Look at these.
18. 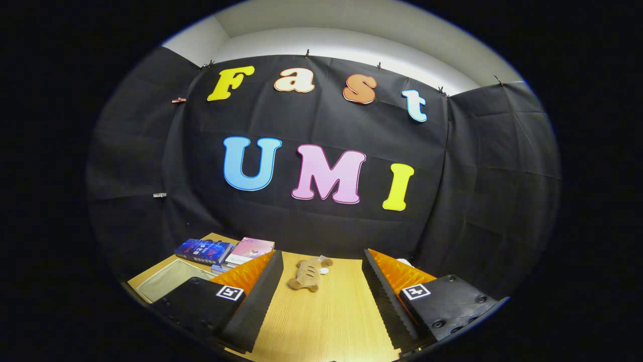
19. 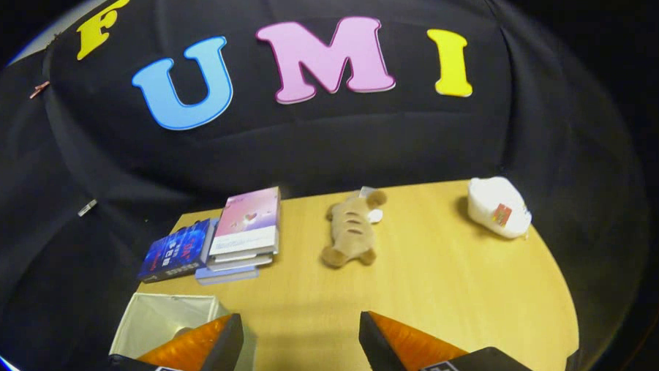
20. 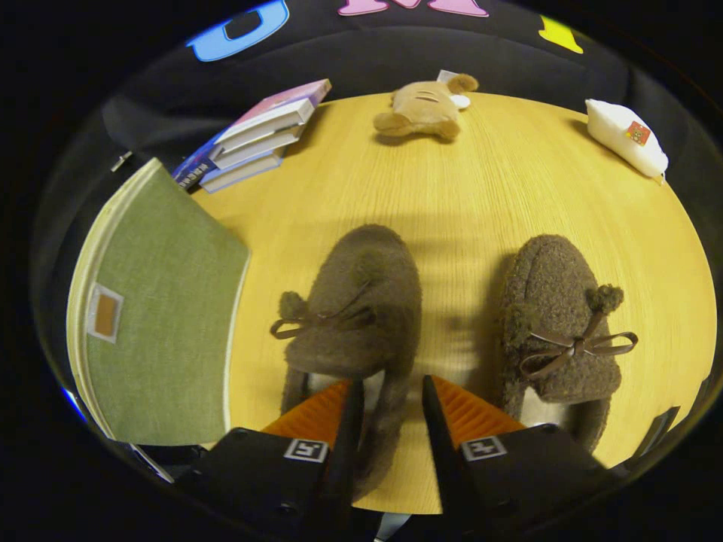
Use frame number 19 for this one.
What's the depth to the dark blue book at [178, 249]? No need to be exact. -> 0.54m.
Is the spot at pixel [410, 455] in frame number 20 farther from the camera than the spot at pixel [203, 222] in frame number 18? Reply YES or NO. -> NO.
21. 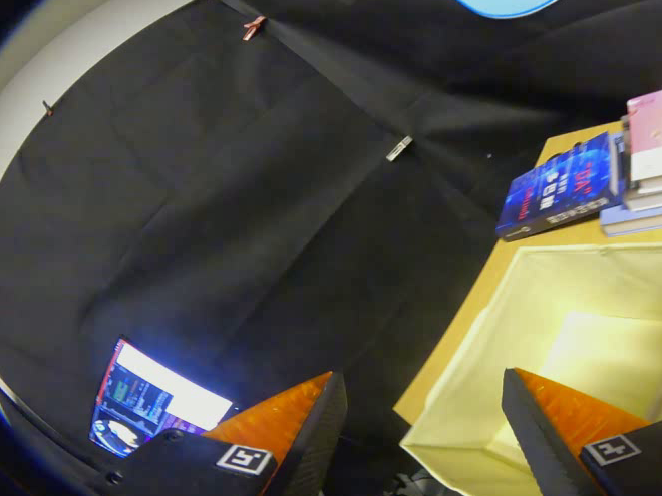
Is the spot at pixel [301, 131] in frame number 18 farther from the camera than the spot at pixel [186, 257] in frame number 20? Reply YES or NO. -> YES.
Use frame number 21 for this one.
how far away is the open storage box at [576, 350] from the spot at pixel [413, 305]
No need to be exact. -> 0.65m.
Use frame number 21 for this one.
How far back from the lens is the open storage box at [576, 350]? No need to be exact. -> 0.32m.
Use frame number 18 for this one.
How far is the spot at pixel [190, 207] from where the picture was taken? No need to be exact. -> 0.83m.
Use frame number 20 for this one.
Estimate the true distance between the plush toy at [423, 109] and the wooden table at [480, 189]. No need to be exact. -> 0.16m.
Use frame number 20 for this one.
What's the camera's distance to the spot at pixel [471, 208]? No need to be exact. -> 0.23m.
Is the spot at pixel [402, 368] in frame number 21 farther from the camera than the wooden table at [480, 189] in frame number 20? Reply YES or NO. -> YES.
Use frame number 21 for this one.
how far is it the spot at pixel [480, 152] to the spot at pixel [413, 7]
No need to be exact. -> 0.57m.
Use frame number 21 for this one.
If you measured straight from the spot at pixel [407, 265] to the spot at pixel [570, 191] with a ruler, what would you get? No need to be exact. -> 0.60m.
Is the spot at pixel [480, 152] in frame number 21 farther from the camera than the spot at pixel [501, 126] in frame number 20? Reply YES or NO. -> YES.
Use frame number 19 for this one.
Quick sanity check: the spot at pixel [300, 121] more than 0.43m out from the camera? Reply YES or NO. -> YES.
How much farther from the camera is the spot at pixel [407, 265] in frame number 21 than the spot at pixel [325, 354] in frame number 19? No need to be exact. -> 0.66m.
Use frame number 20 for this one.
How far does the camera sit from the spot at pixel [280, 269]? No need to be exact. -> 0.27m.
